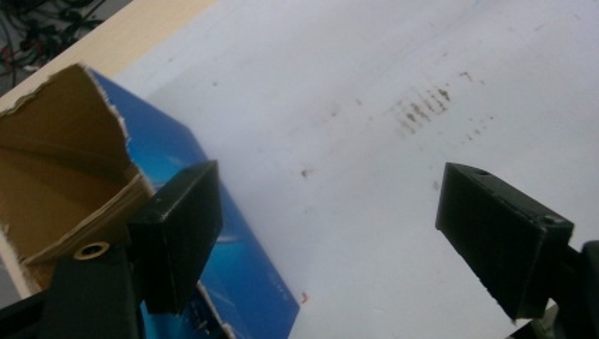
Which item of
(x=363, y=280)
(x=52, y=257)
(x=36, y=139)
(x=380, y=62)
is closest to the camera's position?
(x=52, y=257)

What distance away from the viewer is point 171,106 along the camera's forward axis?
37.6 cm

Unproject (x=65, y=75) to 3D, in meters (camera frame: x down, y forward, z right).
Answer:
(-0.065, 0.208, -0.160)

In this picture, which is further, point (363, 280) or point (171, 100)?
point (171, 100)

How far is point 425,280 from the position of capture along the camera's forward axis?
32.3 cm

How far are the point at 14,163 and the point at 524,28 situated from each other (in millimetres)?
507

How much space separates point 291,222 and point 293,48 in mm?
206

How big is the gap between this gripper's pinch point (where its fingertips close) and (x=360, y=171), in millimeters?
237

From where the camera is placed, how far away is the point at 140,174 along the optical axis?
0.19m

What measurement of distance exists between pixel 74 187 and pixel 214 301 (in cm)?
18.7

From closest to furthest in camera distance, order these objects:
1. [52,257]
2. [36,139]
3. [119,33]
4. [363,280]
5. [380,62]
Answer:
[52,257] → [36,139] → [363,280] → [380,62] → [119,33]

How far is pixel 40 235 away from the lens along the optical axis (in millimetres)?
215

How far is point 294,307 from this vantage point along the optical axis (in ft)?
1.04

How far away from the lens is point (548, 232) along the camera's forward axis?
64 millimetres

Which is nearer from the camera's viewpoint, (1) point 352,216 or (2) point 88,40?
(1) point 352,216

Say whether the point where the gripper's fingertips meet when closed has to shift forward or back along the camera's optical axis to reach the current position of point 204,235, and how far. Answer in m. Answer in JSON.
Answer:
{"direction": "back", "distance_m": 0.023}

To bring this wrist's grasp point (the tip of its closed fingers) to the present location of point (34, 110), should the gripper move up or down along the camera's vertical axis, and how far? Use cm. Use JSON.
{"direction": "up", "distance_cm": 5.0}

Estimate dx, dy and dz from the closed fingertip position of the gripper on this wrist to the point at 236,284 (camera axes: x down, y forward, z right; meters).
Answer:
(0.079, 0.117, -0.057)

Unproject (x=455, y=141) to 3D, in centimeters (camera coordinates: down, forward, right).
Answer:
(-3.1, 33.6, 17.1)

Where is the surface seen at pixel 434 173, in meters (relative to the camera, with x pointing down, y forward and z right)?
(0.003, 0.334, 0.147)

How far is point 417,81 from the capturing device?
348 mm

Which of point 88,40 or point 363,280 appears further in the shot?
point 88,40

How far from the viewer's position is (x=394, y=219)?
33.3cm

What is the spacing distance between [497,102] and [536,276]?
1.085 feet

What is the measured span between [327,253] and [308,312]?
0.07 metres

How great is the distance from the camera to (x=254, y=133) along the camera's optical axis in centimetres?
36.0

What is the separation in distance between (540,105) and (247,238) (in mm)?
347
